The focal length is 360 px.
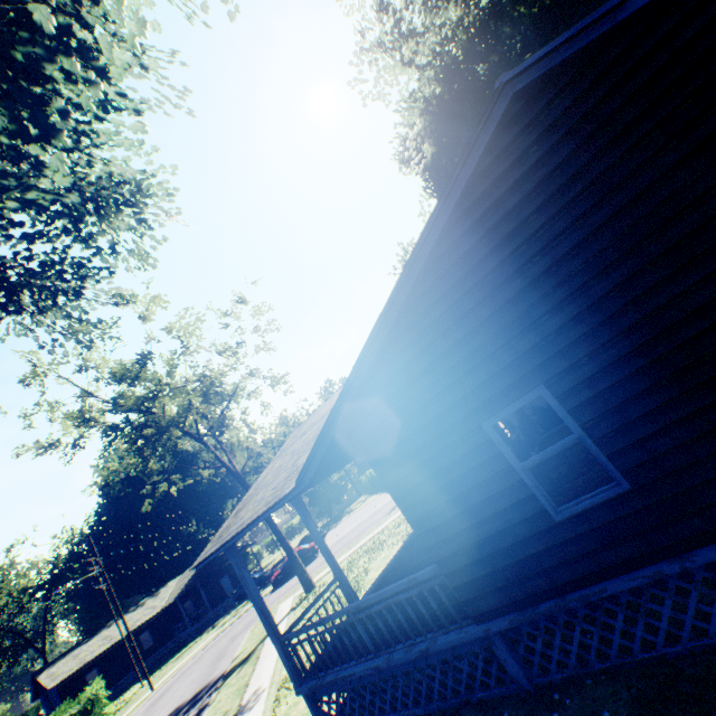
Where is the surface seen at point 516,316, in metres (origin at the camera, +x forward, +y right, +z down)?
(4.94, 2.18, -0.58)

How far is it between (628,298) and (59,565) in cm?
7070

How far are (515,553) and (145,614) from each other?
51527 millimetres

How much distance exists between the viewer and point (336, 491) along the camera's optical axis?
241 feet

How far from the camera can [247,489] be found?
75.9 ft

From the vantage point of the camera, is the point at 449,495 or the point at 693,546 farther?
the point at 449,495

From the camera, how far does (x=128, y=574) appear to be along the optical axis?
50.1 metres

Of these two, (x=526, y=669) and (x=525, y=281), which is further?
(x=526, y=669)

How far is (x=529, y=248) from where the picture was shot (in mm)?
4777

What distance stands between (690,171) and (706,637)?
5.47 meters

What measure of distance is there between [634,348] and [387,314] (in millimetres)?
3114

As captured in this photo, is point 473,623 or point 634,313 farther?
point 473,623

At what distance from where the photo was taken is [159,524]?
187 feet

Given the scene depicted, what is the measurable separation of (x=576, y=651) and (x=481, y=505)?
228 cm

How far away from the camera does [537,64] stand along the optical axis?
13.5 feet

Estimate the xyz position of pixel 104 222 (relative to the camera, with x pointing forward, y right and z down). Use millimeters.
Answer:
(19609, -13880, -7445)

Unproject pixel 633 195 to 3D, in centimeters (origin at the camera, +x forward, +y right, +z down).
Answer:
(418, 322, -190)

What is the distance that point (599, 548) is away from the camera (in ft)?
15.4

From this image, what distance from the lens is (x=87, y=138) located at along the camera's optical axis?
14758mm

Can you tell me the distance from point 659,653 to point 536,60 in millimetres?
7327

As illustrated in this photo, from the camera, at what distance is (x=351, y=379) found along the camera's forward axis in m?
5.68
